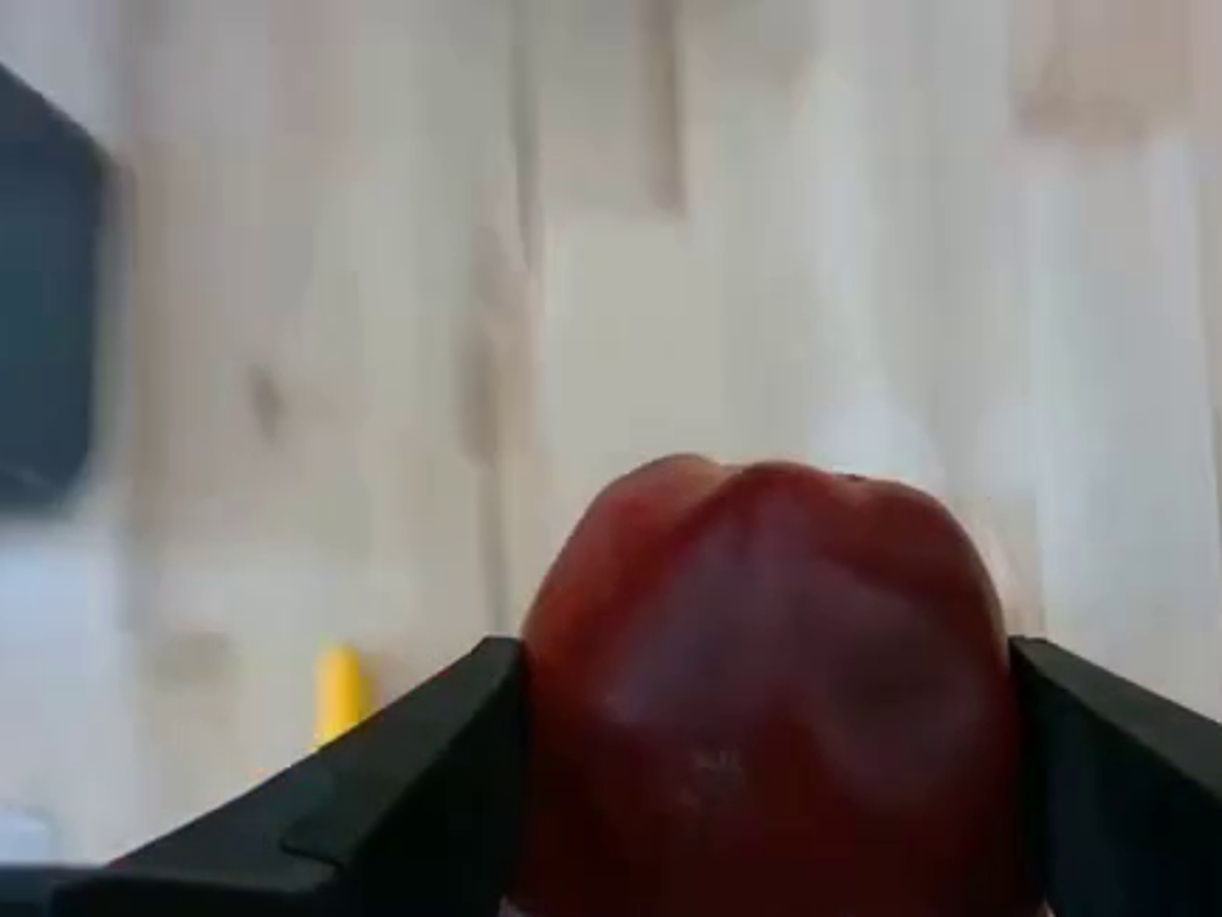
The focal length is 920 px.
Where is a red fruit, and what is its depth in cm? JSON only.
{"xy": [777, 870], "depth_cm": 8.6}
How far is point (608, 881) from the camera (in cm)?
9.0
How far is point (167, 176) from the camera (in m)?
0.28
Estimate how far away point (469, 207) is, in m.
0.27
